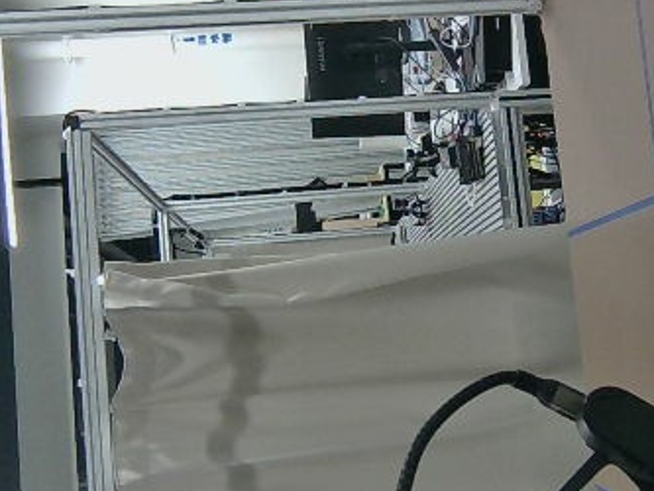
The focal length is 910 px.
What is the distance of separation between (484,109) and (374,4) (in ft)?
2.455

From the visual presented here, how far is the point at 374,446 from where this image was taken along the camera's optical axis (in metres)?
1.973

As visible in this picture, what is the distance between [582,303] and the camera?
1375mm

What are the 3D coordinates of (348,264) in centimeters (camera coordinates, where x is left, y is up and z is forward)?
(-4.8, -4.0, 197.6)

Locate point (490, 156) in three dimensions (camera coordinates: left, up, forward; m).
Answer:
(-0.384, 0.212, 2.119)

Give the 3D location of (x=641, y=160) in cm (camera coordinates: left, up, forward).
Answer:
(-38.4, 10.5, 107.7)

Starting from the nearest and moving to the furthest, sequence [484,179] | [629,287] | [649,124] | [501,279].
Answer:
[649,124]
[629,287]
[501,279]
[484,179]

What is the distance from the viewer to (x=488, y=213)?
218.8 cm

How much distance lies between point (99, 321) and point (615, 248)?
1.196 m

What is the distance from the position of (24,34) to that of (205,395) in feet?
2.837

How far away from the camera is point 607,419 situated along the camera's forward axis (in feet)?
1.272

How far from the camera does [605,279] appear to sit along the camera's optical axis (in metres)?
1.245

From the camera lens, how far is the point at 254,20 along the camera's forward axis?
1.444 metres

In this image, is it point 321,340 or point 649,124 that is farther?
point 321,340

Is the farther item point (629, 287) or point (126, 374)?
point (126, 374)

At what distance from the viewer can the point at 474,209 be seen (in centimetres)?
233.0

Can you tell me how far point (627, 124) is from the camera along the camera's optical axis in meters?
1.114

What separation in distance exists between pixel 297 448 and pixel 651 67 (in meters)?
1.239

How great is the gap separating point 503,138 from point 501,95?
98mm

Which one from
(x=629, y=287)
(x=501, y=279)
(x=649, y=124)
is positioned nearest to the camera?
(x=649, y=124)

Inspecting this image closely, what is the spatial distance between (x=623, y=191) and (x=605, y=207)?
0.258ft

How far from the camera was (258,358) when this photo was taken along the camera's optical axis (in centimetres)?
199.7

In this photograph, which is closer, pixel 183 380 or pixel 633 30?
pixel 633 30
